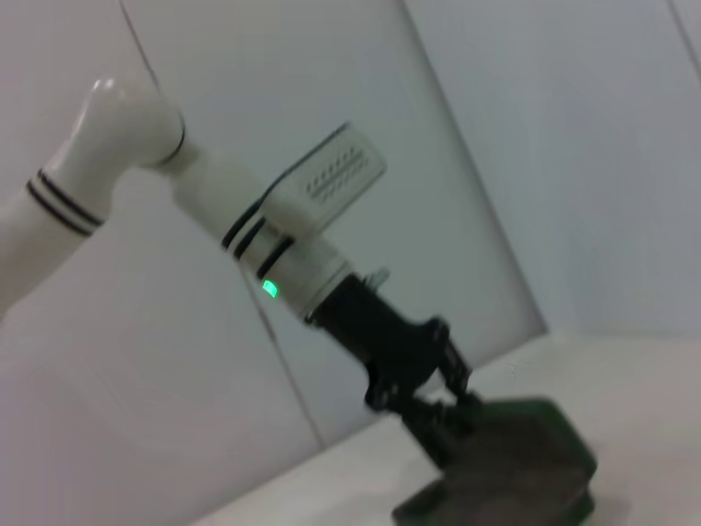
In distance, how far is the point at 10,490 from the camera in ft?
2.597

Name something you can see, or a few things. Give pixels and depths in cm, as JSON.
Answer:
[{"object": "case", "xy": [516, 465], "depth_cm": 49.0}]

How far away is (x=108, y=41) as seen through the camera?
2.762 ft

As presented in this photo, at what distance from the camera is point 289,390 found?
0.910 m

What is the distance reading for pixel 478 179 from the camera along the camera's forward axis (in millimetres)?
1028

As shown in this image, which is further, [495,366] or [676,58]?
[495,366]

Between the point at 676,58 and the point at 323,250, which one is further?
the point at 676,58

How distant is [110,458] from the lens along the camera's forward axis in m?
0.829

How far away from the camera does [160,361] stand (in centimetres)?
85.3

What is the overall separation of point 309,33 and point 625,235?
510 mm

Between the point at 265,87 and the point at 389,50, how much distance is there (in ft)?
0.677

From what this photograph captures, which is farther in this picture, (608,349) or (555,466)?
(608,349)

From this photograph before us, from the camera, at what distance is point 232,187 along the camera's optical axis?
0.517 metres

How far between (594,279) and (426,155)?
0.308 metres

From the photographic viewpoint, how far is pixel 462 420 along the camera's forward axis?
510 mm

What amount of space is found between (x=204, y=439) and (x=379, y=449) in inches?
9.10

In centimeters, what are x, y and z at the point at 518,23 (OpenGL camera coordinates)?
(19.2, 28.8, -79.6)

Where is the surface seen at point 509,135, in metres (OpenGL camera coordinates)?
(0.207, 0.177, -0.907)
